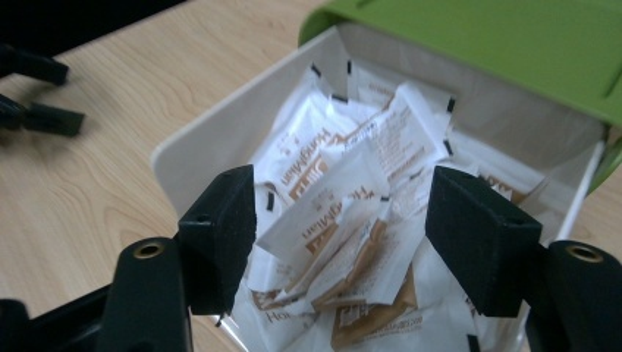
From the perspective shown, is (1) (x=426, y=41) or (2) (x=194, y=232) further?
(1) (x=426, y=41)

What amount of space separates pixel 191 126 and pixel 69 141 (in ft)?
0.741

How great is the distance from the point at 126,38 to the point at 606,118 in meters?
0.459

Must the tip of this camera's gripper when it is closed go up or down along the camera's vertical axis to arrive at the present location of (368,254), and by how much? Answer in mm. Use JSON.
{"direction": "down", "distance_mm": 21}

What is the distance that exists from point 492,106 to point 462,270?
0.101m

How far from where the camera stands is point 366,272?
0.396 feet

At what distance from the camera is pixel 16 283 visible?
210 millimetres

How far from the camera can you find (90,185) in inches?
10.14

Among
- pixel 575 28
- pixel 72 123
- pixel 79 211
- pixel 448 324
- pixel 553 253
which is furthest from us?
pixel 72 123

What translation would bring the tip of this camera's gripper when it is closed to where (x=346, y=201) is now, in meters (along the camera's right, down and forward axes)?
(0.007, 0.002, 0.022)

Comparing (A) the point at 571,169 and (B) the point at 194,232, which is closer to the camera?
(B) the point at 194,232

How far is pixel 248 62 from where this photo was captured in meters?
0.355

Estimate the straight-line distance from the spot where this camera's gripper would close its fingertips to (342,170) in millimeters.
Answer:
34

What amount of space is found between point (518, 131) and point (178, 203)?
16.4 centimetres

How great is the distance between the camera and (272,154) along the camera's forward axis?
0.548ft

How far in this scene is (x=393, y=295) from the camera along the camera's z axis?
0.112 meters

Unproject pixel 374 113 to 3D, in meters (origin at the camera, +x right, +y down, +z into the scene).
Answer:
(0.035, -0.034, 0.173)

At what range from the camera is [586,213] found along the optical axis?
0.760 ft

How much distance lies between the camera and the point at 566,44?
5.66 inches

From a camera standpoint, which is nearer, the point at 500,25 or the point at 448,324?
the point at 448,324

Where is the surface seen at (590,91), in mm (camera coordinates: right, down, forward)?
(107, -32, 120)

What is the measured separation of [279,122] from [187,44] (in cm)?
27.9

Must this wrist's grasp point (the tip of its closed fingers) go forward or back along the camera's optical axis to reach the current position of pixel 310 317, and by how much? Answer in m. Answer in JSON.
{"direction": "forward", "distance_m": 0.026}

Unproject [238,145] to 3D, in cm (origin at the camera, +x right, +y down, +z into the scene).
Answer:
(-3.6, -1.6, 16.2)

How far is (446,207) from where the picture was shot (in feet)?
0.297

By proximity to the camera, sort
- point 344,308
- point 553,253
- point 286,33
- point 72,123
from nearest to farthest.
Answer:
point 553,253 < point 344,308 < point 72,123 < point 286,33

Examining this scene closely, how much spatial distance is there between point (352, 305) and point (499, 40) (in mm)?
136
